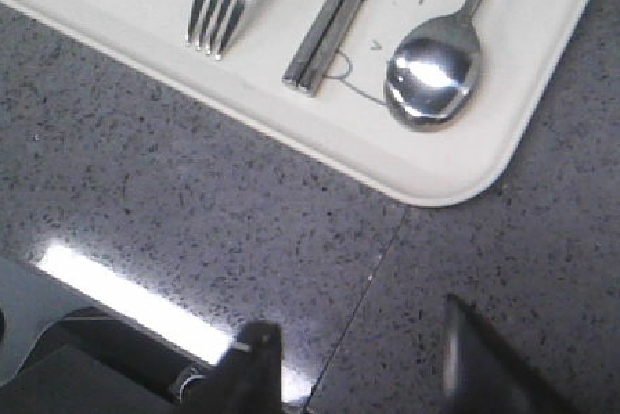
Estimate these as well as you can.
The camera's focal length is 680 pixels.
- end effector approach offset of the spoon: 0.176 m
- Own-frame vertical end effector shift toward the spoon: up
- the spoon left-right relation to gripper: right
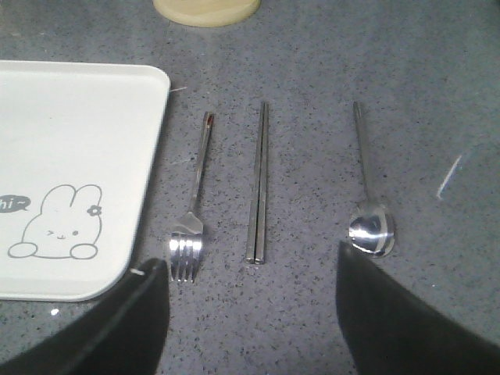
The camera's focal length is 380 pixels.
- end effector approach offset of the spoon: 0.190 m
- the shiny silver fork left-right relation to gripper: left
